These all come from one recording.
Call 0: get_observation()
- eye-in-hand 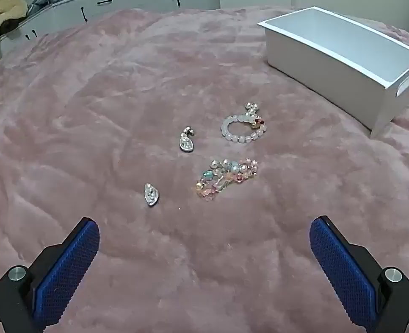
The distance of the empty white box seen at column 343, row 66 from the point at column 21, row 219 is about fifty-four centimetres.
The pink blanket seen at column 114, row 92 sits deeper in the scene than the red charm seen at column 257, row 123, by eight centimetres.
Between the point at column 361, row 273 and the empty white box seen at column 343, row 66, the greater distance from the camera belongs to the empty white box seen at column 343, row 66.
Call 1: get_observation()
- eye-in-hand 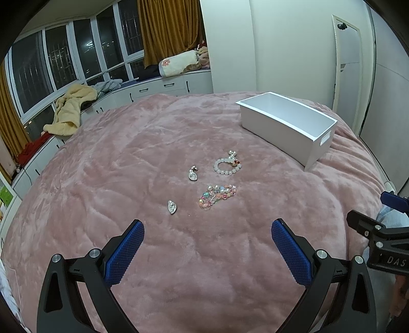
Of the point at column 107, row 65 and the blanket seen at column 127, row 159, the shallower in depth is the blanket seen at column 127, row 159.
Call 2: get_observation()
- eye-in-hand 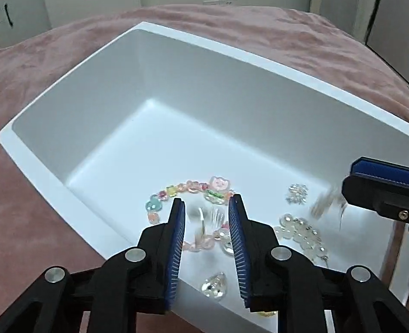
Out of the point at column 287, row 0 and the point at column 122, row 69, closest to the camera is the point at column 122, row 69.
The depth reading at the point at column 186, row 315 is ten centimetres.
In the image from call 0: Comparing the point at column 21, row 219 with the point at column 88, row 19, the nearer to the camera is the point at column 21, row 219.
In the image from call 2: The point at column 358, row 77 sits twenty-nine centimetres from the camera.
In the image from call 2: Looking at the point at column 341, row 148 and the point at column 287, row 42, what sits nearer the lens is the point at column 341, row 148.
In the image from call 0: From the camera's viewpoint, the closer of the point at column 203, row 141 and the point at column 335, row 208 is the point at column 335, row 208.
